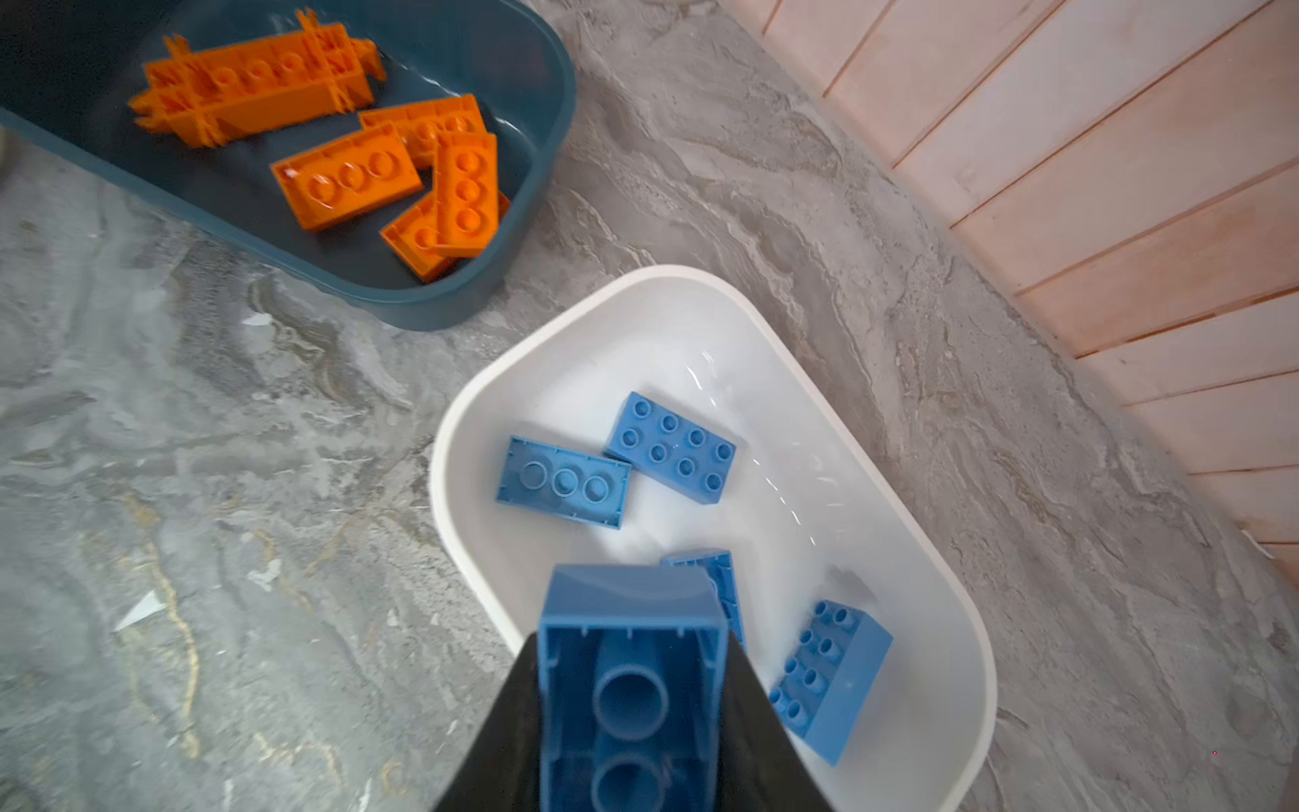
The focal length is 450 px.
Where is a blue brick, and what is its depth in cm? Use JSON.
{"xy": [557, 480], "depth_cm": 23.2}
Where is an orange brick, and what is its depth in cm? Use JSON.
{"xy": [349, 176], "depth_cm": 24.0}
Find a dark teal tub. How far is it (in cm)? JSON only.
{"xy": [484, 49], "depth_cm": 24.8}
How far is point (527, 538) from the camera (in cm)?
23.1
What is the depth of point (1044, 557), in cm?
29.1
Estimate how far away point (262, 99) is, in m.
0.234
